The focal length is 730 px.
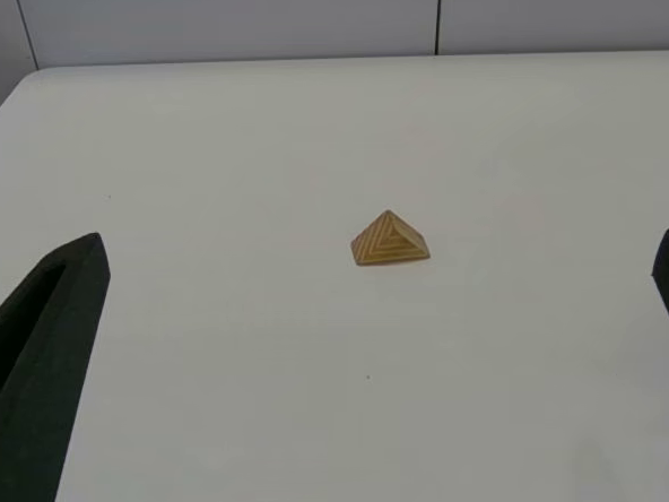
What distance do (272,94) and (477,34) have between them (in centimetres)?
21.2

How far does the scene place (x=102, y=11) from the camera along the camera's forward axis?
2.300ft

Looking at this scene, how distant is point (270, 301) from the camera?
437 millimetres

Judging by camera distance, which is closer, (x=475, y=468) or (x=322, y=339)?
(x=475, y=468)

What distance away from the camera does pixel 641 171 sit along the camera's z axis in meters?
0.54

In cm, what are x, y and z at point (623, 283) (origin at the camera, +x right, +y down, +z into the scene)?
(17.5, 2.0, 44.1)

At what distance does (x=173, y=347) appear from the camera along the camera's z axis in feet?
1.33

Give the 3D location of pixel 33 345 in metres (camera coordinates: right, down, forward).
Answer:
(-0.037, 0.012, 0.089)

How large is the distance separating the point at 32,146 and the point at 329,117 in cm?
24.4

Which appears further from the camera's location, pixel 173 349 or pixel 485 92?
pixel 485 92

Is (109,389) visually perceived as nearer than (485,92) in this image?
Yes

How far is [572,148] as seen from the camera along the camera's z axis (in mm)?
570

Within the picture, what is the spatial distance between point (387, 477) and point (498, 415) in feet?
0.22

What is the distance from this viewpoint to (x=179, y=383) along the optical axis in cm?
38.4

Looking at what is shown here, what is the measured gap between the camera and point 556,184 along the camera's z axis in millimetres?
531

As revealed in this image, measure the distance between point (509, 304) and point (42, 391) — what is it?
1.212ft

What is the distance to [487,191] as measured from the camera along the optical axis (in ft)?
1.72

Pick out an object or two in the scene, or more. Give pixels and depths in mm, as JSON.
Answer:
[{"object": "triangular block", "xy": [391, 241], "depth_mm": 460}]
